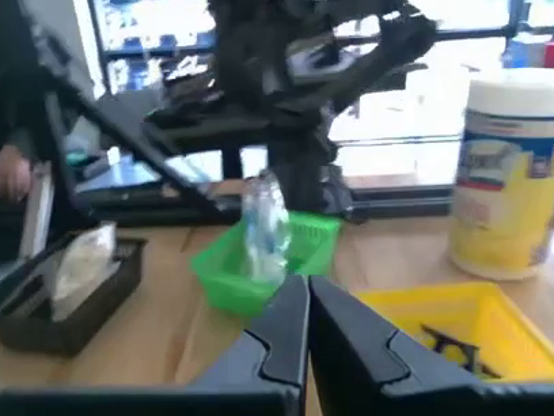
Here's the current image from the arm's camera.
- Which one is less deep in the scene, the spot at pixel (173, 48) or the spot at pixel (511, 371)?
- the spot at pixel (511, 371)
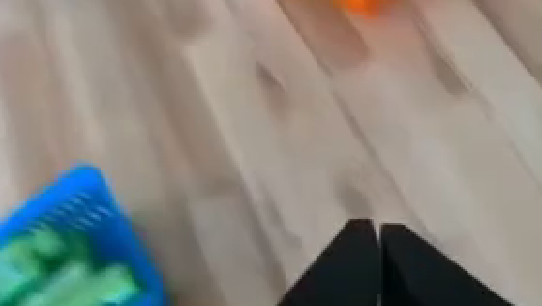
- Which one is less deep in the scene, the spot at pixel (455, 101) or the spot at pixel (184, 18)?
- the spot at pixel (455, 101)
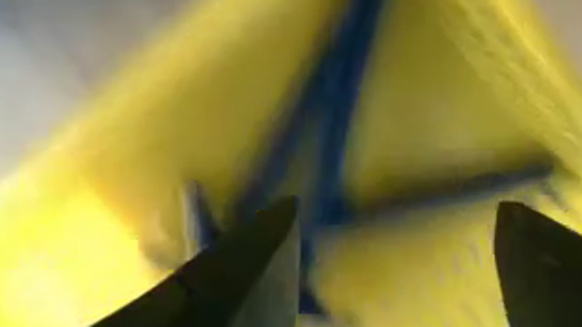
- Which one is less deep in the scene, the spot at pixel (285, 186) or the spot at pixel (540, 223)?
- the spot at pixel (540, 223)
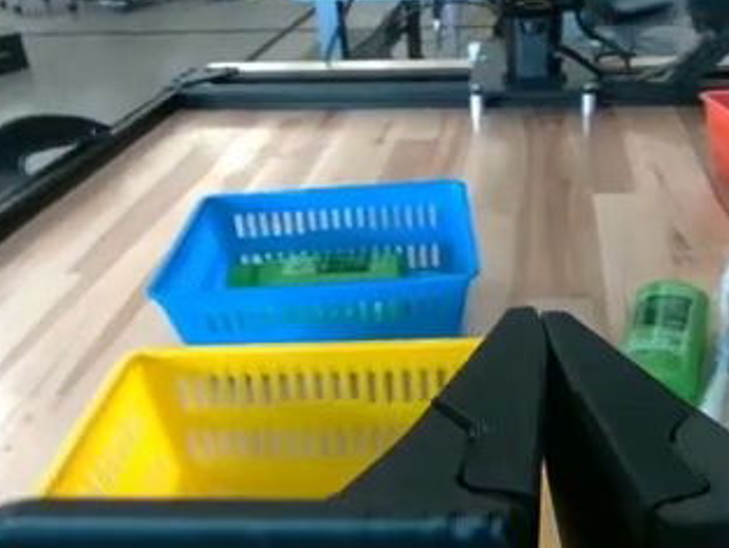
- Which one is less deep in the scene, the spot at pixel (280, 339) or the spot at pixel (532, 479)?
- the spot at pixel (532, 479)
